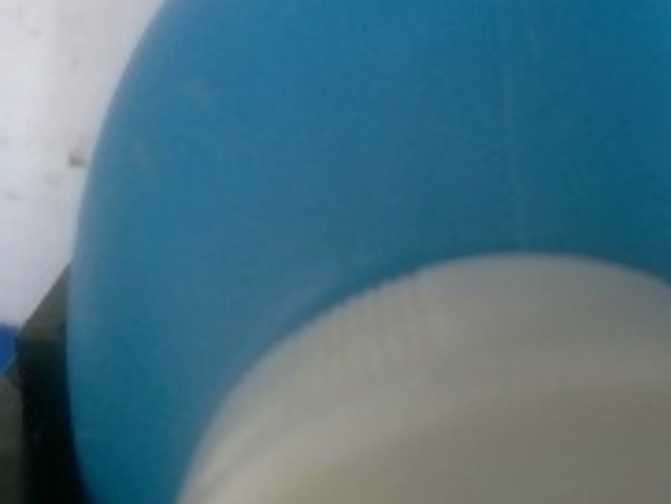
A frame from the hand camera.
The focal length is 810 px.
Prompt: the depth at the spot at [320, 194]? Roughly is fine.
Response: 79mm

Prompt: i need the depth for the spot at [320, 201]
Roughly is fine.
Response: 79mm

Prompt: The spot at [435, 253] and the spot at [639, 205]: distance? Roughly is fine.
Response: 21mm

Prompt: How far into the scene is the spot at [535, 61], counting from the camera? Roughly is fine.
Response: 82mm

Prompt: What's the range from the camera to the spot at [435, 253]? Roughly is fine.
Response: 76mm

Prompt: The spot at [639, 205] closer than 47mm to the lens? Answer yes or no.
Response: no

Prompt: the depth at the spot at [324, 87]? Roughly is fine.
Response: 81mm

